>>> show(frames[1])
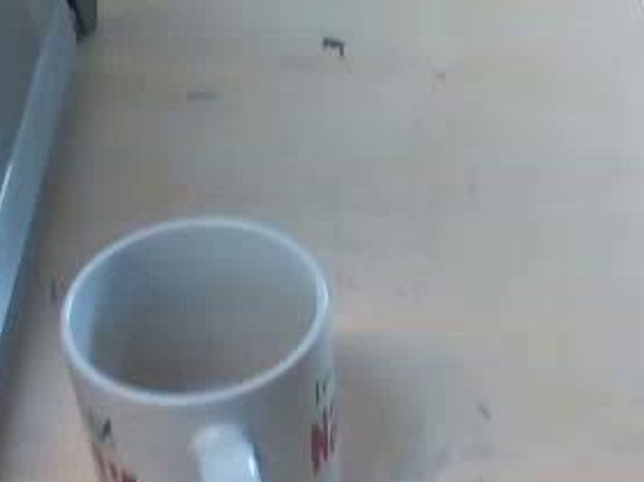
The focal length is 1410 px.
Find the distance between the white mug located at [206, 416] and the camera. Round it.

0.40 m

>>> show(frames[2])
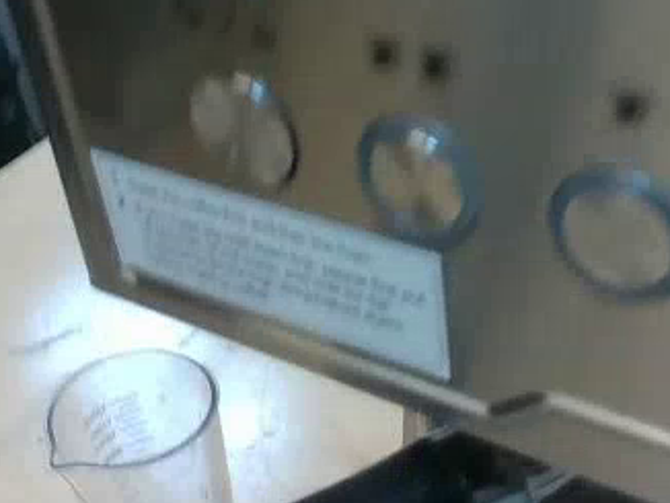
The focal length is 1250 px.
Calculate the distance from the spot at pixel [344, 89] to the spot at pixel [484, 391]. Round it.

0.05 m

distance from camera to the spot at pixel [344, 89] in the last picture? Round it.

0.18 m

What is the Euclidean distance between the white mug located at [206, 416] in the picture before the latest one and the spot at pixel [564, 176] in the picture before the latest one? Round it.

0.27 m

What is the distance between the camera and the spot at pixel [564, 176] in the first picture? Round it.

0.62 m

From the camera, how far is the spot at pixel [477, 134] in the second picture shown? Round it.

0.17 m

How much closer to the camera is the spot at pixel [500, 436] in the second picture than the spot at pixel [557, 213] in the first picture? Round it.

0.40 m

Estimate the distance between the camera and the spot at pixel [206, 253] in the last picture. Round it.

0.22 m

